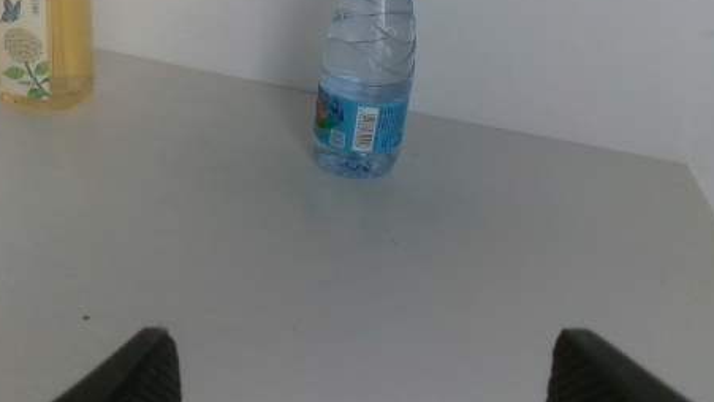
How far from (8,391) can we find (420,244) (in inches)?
9.99

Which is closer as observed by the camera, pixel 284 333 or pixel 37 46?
pixel 284 333

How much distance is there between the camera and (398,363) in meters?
0.359

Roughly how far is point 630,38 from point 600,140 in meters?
0.092

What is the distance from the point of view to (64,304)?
35.7cm

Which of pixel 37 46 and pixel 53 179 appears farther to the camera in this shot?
pixel 37 46

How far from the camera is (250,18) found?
62.7 centimetres

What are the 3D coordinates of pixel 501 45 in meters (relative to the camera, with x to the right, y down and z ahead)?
(0.120, -0.131, 0.605)

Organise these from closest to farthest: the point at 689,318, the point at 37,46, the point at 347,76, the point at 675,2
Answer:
the point at 689,318, the point at 347,76, the point at 37,46, the point at 675,2

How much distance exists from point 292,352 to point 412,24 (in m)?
0.248

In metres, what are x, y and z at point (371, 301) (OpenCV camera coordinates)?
(0.008, 0.056, 0.400)

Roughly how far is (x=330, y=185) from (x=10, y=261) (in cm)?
21.9

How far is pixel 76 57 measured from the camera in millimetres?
544

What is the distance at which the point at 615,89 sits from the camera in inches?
23.97

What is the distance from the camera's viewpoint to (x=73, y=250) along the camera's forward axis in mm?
397

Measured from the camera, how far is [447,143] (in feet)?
2.005

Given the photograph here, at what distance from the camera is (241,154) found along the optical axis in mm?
535

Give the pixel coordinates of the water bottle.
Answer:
(364, 56)
